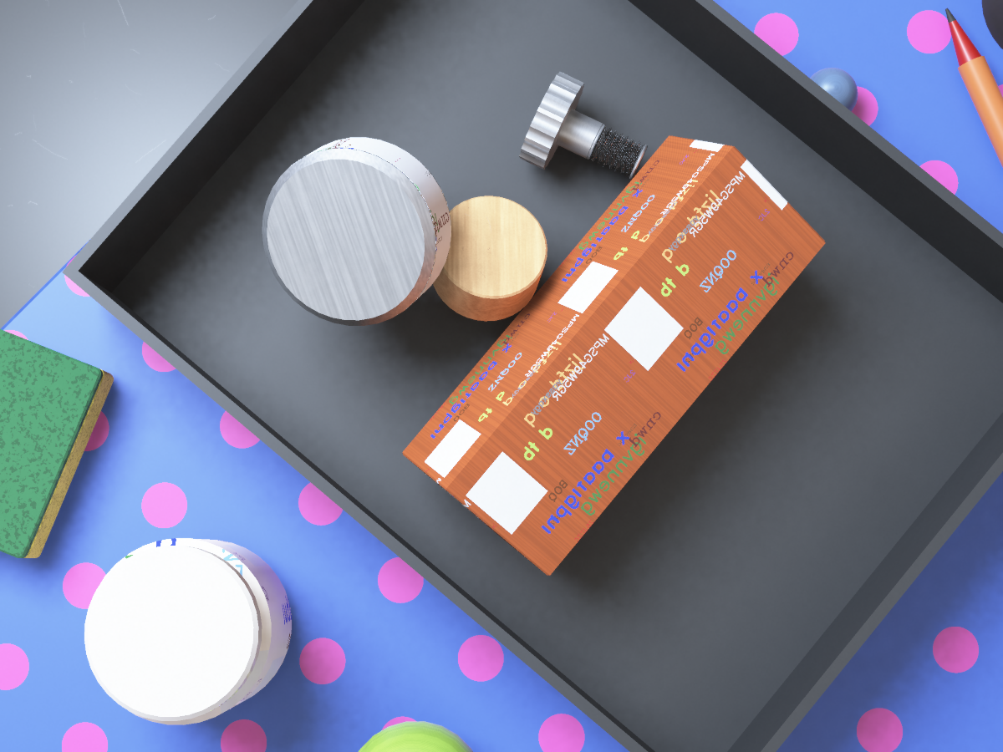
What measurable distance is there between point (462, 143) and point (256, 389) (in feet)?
0.544

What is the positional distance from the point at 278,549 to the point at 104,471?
0.098 meters

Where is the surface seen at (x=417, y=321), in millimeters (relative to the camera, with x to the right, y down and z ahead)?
(-43, -28, 913)

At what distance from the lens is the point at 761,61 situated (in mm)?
862

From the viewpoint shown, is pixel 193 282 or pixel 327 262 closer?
pixel 327 262

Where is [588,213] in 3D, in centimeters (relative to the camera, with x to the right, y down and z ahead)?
(4.5, -8.4, 91.9)

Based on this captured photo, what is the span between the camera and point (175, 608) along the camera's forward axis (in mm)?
798

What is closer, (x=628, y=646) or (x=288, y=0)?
(x=628, y=646)

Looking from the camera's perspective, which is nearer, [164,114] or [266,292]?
[266,292]

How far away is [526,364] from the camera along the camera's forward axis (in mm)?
836

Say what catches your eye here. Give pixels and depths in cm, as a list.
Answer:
- bolt [575, 131]: 88.9 cm
- box [615, 347]: 82.7 cm

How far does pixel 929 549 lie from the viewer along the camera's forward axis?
829 mm

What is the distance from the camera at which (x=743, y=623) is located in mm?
898

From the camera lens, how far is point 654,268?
2.708 ft

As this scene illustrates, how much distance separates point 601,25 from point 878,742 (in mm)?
393

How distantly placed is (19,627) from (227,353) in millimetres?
174

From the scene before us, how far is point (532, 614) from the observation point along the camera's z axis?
898 millimetres

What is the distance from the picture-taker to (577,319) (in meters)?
0.828
